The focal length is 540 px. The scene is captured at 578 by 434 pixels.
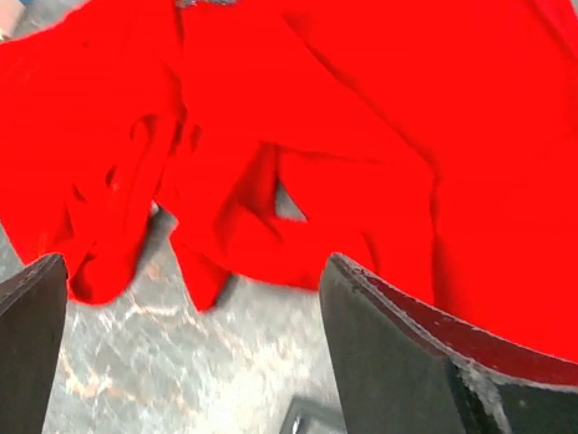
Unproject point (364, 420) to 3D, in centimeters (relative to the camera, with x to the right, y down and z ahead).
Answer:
(1.5, 4.2, 11.6)

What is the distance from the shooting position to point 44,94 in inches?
16.97

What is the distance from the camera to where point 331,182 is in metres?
0.33

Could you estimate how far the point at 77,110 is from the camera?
15.67 inches

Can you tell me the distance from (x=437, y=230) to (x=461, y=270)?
24 mm

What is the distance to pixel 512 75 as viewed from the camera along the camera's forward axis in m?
0.33

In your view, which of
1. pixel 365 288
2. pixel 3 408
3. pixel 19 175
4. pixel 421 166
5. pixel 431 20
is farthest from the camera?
pixel 19 175

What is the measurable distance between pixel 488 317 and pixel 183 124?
0.22 m

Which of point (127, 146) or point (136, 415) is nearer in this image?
point (136, 415)

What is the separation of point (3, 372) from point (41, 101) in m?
0.39

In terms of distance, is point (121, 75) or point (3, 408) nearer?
point (3, 408)

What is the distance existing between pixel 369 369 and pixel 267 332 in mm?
212

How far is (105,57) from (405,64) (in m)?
0.22

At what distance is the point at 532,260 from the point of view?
28.9cm

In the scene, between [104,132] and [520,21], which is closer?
[520,21]

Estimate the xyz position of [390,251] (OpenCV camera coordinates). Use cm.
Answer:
(5.3, 1.8, 30.4)

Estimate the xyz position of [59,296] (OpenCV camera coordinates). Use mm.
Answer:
(-60, 21, 133)

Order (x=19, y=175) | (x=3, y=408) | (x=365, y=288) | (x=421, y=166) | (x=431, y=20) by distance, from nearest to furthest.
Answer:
1. (x=3, y=408)
2. (x=365, y=288)
3. (x=421, y=166)
4. (x=431, y=20)
5. (x=19, y=175)

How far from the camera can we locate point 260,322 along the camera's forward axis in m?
0.32

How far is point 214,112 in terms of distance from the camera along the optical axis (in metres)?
0.33

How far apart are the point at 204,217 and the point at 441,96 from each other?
0.512 feet

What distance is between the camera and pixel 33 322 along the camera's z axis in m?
0.11

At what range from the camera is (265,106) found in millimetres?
327
